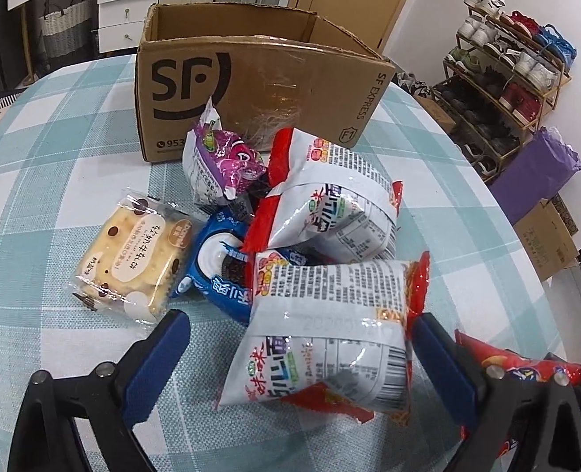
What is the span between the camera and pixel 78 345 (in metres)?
0.111

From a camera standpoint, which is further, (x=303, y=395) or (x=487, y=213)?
(x=487, y=213)

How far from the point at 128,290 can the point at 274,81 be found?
0.529 ft

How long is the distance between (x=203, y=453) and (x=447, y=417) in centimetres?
15.8

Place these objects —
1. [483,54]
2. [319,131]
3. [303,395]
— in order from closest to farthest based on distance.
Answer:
[303,395], [319,131], [483,54]

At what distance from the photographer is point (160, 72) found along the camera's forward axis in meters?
0.132

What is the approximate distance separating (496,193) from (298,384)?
1593 mm

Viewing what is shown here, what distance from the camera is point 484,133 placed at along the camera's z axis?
1.166 meters

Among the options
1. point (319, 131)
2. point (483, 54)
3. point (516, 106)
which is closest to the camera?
point (319, 131)

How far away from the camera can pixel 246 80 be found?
160 mm

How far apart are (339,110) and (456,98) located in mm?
1689

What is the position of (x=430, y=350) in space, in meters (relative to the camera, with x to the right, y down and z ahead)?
(0.051, 0.042, 0.084)

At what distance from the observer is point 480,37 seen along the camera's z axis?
0.925m

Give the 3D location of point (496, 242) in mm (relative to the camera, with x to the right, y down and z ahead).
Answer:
(245, 8, 257)

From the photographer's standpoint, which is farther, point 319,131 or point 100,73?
point 100,73

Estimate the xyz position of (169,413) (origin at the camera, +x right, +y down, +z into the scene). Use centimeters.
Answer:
(-6.4, 9.1, 10.9)

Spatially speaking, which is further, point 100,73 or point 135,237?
point 100,73

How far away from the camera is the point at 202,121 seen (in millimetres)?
138

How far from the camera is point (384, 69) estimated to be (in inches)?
7.17

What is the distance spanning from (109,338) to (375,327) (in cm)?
13.9

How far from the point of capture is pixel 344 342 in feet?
0.277

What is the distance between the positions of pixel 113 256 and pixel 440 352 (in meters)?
0.165

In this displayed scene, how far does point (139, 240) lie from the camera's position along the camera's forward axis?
14.2cm
